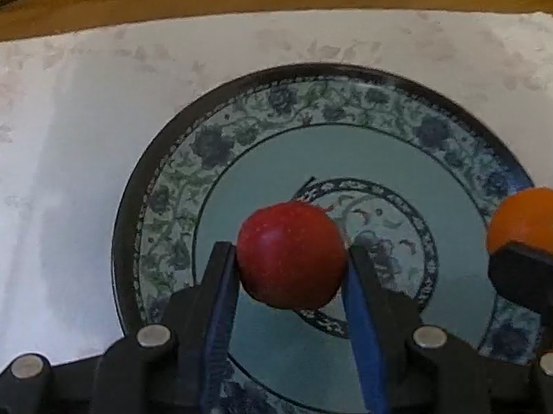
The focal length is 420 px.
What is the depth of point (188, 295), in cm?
9.5
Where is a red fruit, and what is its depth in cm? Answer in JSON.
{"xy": [289, 248], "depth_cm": 10.5}
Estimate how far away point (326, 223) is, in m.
0.112
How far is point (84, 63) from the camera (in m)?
0.213
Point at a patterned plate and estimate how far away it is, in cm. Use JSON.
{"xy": [397, 163], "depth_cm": 18.5}
